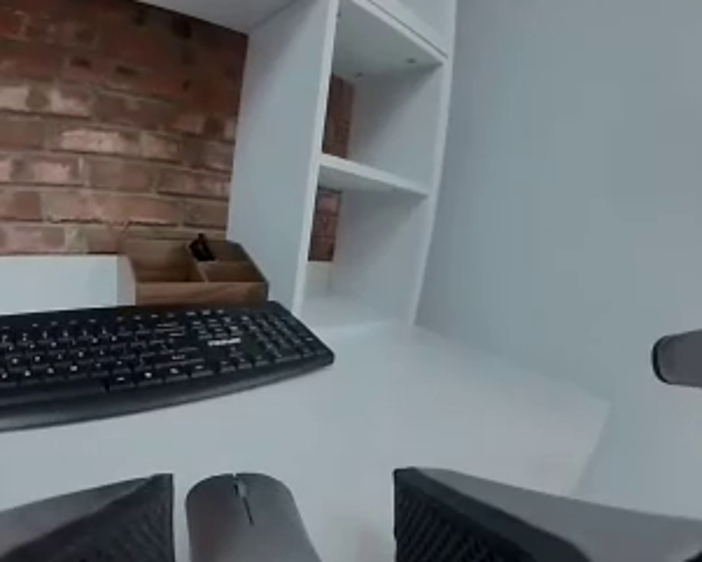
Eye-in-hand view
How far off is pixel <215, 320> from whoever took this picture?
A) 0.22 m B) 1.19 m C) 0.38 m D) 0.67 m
C
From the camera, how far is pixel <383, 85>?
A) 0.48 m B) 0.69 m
B
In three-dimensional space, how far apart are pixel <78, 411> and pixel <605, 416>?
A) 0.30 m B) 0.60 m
B
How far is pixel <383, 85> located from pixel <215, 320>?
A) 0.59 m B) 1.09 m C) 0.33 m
A
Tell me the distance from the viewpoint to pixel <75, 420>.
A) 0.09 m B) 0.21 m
B
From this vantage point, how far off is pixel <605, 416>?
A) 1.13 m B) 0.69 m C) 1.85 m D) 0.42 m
D
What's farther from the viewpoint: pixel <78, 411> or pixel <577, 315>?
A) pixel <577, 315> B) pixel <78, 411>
A
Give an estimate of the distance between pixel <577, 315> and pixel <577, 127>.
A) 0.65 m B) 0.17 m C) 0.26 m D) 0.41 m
D
